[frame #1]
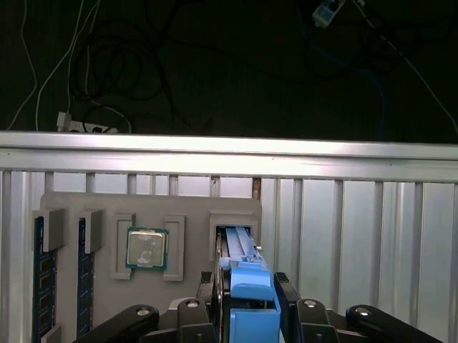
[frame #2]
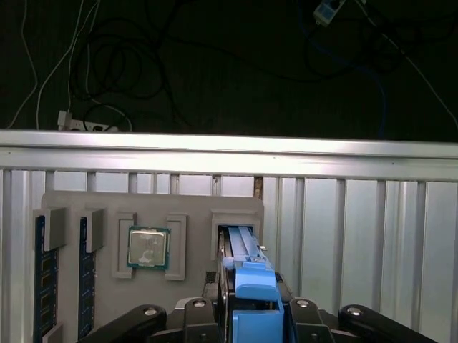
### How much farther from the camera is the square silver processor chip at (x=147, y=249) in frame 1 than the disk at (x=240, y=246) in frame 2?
0.08 metres.

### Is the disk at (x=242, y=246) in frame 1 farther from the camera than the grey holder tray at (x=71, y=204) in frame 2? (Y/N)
N.

